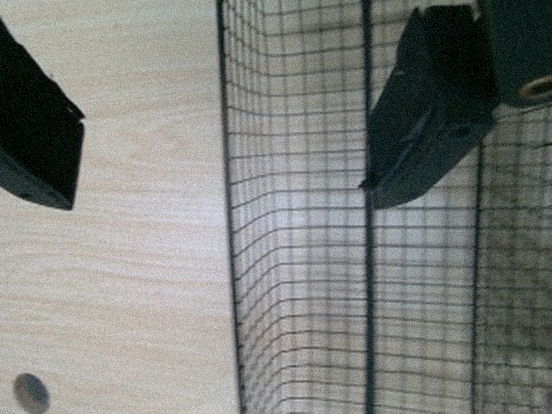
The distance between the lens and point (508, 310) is 29.2cm.
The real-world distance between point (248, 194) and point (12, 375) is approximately 34.1cm.
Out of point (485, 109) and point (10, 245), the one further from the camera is point (10, 245).
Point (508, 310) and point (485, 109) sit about 27.7cm from each other.
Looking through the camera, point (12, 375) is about 42.5cm away.
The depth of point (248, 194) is 32.9cm.
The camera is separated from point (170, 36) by 32.8cm.
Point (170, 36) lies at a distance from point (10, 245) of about 26.7cm.
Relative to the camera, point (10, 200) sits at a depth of 39.4cm.
